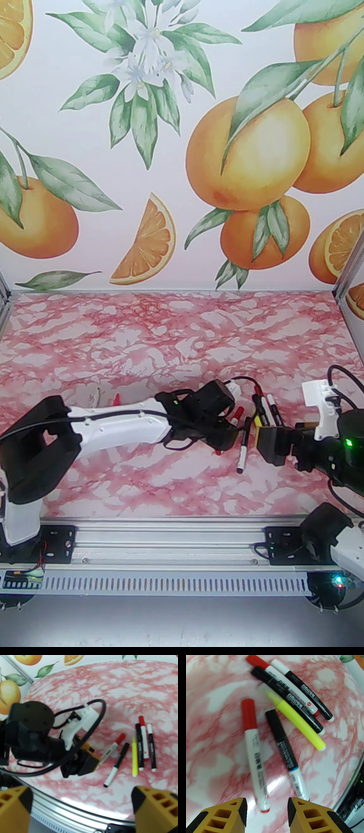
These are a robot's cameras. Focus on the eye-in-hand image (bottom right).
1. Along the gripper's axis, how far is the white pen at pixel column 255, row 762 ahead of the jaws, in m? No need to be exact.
around 0.05 m
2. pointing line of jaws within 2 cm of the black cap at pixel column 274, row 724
no
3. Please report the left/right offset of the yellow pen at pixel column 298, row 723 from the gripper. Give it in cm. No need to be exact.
right by 5 cm
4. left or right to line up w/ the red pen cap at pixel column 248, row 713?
left
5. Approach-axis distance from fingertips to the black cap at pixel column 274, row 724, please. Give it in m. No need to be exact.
around 0.08 m
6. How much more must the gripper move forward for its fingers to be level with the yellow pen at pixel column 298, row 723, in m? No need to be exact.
around 0.09 m
